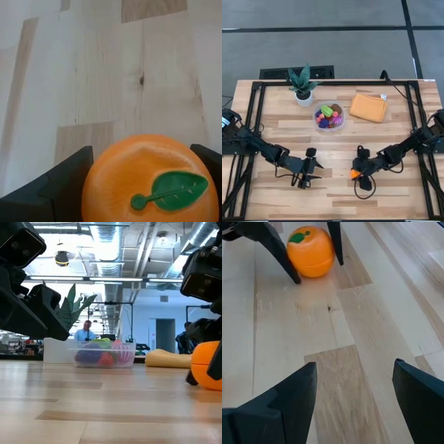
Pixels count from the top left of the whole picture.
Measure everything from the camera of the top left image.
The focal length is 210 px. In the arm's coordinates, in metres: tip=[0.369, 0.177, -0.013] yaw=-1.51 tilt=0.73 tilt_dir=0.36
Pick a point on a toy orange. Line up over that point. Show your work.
Toy orange: pixel (151, 190)
Spot straight below the gripper: (143, 153)
Offset right in the picture ≈ 0.008 m
Offset up in the picture ≈ -0.019 m
Picture right, in the arm's axes = (cos(yaw), sin(yaw)) = (cos(-1.51), sin(-1.51)) = (0.061, -0.998)
Picture up, in the arm's axes = (-sin(yaw), cos(yaw)) = (0.998, 0.061)
Move = offset right × picture right + offset up × picture up = 0.008 × (0.061, -0.998) + (-0.019) × (0.998, 0.061) = (-0.018, -0.009) m
Goal = tip + move = (0.369, 0.177) + (-0.018, -0.009) = (0.351, 0.168) m
Length of the move = √((-0.018)² + (-0.009)²) = 0.02012 m
Lined up before moving (within 0.02 m)? 0.02012 ≥ 0.02, so no
